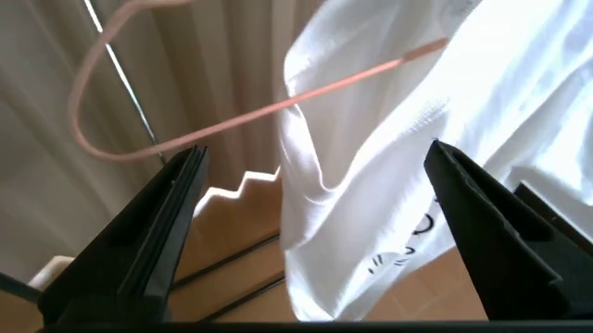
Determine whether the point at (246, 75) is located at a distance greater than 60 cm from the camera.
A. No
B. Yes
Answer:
B
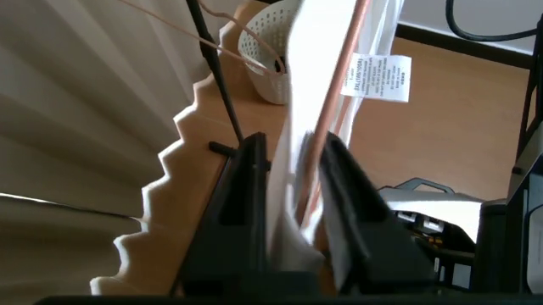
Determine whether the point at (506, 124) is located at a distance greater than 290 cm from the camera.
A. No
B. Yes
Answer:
A
